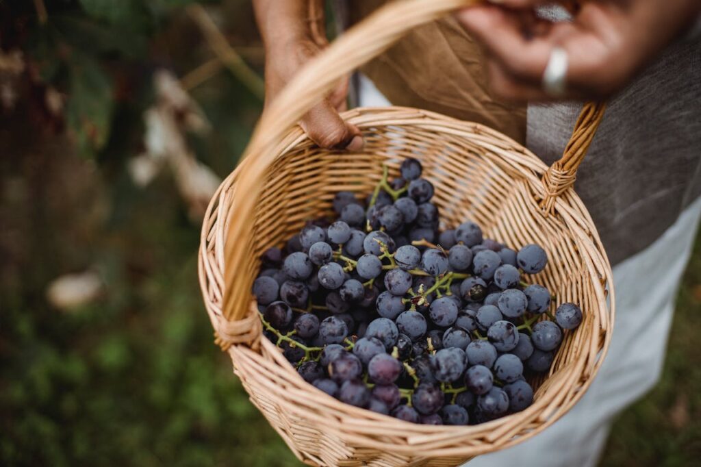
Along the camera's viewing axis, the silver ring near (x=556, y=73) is 28.9 cm out.
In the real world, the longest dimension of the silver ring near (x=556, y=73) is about 2.1 cm.
